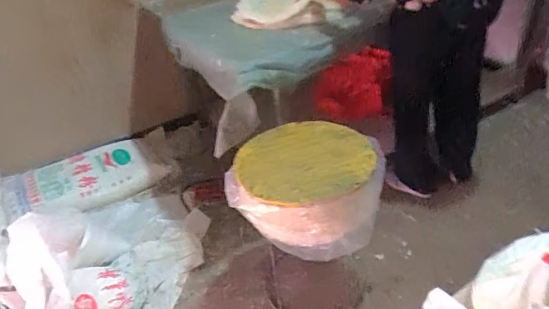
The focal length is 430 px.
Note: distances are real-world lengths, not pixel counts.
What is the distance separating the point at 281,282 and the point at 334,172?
24.76 inches

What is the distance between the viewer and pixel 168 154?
87.68 inches

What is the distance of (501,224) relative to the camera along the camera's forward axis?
160.1 cm

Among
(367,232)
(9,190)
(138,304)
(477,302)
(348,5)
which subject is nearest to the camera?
(477,302)

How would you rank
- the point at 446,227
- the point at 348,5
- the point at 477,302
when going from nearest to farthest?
the point at 477,302 → the point at 348,5 → the point at 446,227

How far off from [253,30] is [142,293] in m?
1.07

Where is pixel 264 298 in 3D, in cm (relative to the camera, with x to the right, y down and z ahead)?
(-3.5, 52.6, 155.7)

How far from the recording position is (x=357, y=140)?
1247mm

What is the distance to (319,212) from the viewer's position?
111.5cm

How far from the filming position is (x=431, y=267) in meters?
1.58

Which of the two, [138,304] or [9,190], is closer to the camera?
[138,304]

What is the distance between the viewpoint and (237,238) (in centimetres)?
179.4

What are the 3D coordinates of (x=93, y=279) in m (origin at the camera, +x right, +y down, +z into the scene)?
(-0.665, 0.461, 1.566)

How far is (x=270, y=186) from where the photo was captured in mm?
1182

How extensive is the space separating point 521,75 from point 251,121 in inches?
62.98

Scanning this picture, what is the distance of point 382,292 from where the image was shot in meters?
1.52

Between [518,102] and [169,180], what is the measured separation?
6.046ft

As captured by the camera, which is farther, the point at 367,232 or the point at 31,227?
the point at 31,227

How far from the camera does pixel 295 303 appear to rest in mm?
1523

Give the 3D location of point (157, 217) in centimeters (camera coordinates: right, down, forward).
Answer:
(-51.4, 27.5, 186.7)

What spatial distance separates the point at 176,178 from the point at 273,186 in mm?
1027

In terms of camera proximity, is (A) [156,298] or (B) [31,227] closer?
(B) [31,227]

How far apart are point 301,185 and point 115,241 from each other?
1.00 metres
